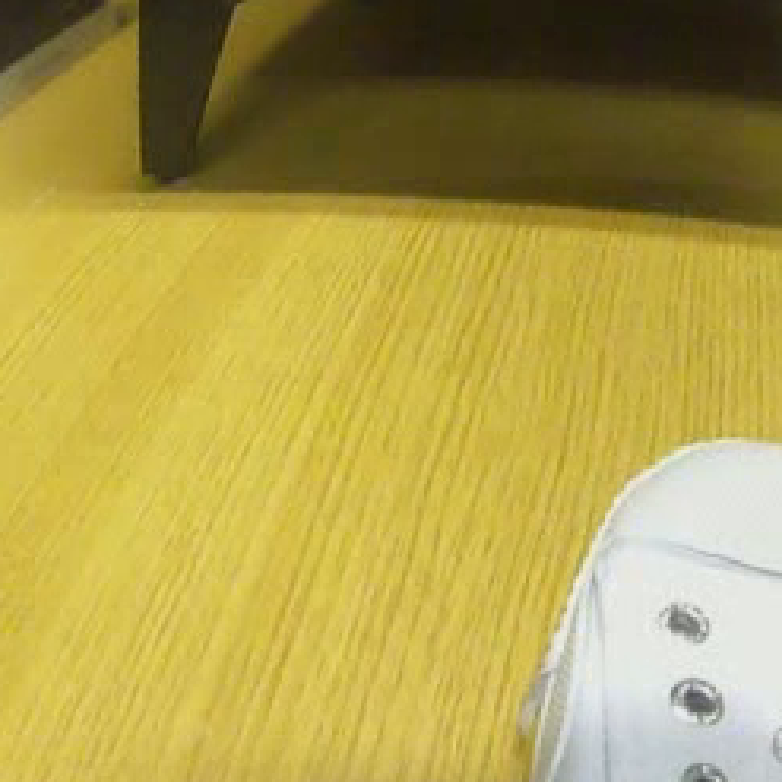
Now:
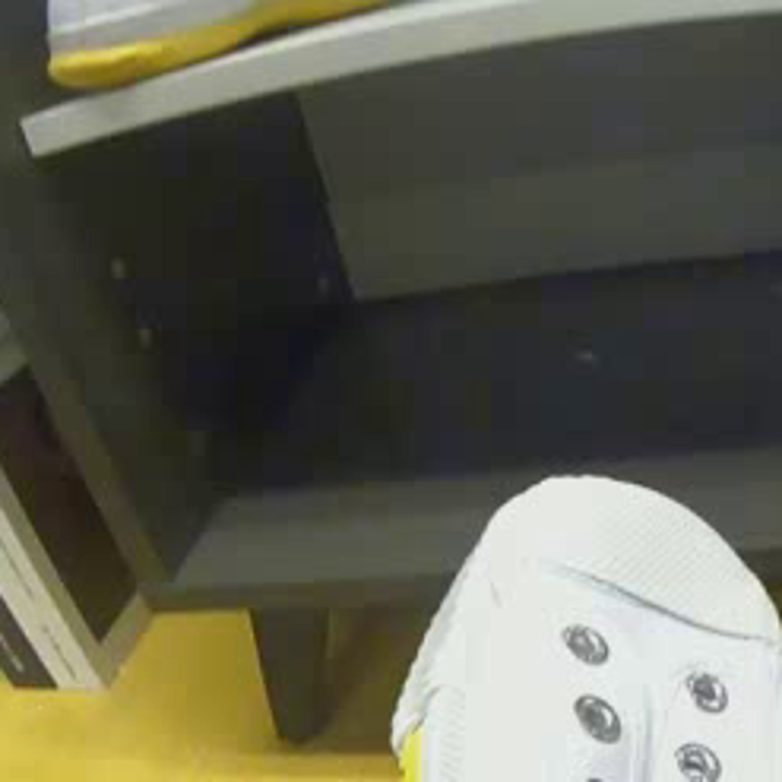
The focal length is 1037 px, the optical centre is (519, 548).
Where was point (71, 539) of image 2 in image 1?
out of view
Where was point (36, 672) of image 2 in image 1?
out of view
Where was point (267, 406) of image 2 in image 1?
out of view
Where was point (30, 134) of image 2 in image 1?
out of view
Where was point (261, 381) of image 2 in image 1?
out of view
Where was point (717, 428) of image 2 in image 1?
out of view
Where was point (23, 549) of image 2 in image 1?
out of view
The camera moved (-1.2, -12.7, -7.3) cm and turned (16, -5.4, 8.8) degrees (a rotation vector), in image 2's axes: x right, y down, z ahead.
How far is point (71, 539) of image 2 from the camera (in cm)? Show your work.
Match in image 1: out of view, so can't triangulate
Estimated depth: about 47.7 cm
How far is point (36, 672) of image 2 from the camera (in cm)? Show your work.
Match in image 1: out of view, so can't triangulate
Estimated depth: about 49.8 cm
